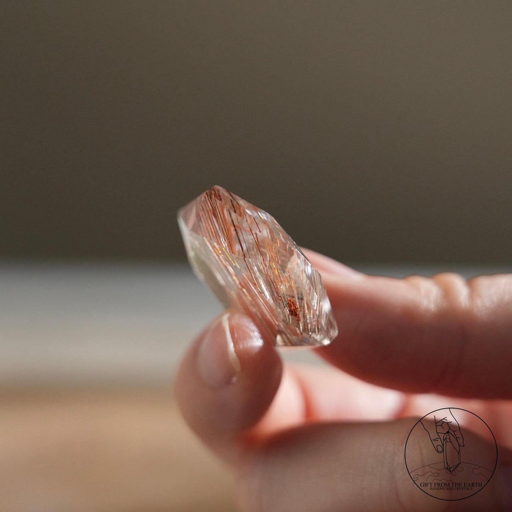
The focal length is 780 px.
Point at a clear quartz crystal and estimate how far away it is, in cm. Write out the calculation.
Position in the image: (256, 269)
Edge pixels: (191, 201), (328, 342)
Size in the image = sqrt((328 - 191)^2 + (342 - 201)^2) = 197 px
True size: about 2.8 cm
Depth = focal length * true size / size in the image = 780 * 2.8 / 197 = 11.1 cm
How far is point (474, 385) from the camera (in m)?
0.134
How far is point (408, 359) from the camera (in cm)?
13.5
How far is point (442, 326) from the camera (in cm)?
13.2
